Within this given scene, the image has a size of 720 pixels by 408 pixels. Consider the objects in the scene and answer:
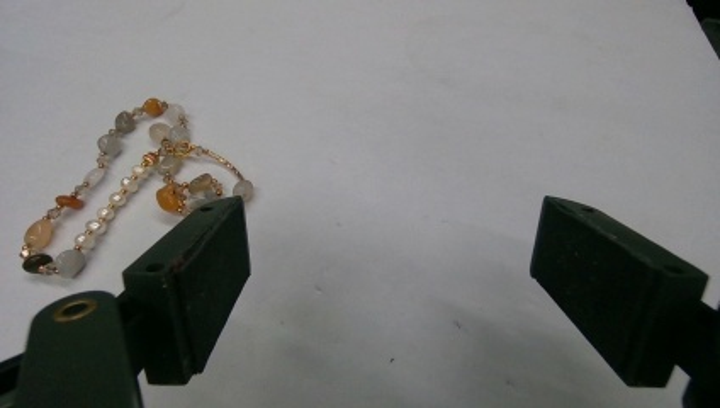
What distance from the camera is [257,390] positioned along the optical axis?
0.337 feet

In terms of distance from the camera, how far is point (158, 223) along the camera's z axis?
0.453 feet

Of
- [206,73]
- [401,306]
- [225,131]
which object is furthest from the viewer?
[206,73]

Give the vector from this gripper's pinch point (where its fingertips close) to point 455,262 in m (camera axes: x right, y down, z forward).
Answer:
(0.025, 0.014, 0.015)

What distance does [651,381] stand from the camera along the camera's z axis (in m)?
0.065

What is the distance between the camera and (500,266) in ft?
0.415

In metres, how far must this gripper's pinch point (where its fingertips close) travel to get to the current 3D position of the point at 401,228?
0.025

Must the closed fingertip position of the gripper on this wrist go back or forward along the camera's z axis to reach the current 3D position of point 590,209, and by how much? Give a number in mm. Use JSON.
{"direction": "back", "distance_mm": 29}

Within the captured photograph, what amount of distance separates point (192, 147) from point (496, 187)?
0.129 meters

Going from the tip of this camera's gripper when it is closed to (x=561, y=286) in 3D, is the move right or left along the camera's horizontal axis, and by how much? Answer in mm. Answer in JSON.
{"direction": "right", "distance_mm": 37}

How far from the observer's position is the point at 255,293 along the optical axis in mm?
121

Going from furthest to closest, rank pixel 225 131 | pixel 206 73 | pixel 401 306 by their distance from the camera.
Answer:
pixel 206 73, pixel 225 131, pixel 401 306

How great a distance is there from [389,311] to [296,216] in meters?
0.050

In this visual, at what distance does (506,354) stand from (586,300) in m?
0.041

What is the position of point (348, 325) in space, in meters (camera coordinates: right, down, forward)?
(-0.003, 0.038, 0.114)

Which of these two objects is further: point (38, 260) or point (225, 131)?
point (225, 131)

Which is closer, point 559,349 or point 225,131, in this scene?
point 559,349

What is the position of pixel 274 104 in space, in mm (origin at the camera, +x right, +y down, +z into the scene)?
(-42, -49, 181)

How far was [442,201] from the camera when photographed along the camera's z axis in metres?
0.144

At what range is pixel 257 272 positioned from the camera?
0.125m

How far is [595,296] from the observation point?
7.4cm

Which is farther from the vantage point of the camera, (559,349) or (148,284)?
(559,349)

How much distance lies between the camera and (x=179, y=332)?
0.063 meters

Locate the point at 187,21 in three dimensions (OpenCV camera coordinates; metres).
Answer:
(-0.111, -0.117, 0.236)

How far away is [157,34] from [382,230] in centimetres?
19.6

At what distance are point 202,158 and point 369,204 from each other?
7.6cm
